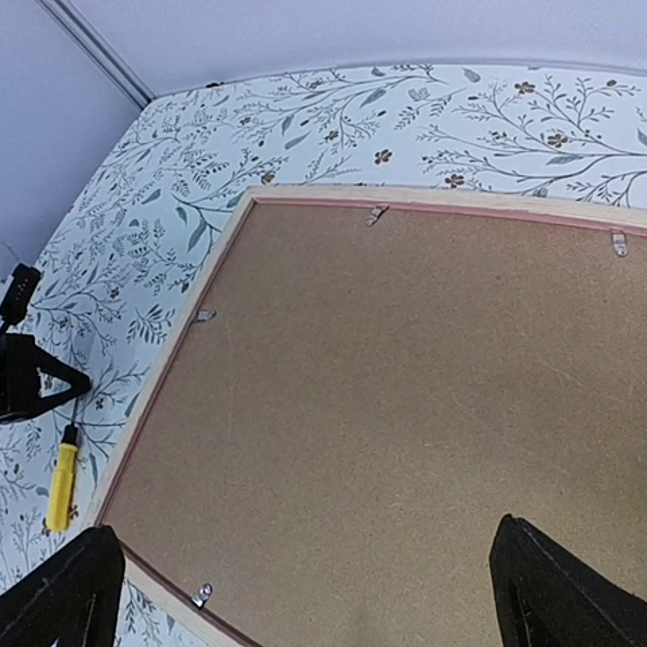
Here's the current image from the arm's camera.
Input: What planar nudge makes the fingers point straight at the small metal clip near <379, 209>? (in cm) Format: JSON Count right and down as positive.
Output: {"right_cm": 5.8, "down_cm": -2.3}
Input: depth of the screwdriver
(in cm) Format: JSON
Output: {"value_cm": 35.9}
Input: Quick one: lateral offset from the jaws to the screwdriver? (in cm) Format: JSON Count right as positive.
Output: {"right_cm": -21.0}
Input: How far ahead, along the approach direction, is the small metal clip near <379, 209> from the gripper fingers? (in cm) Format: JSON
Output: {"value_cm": 26.5}
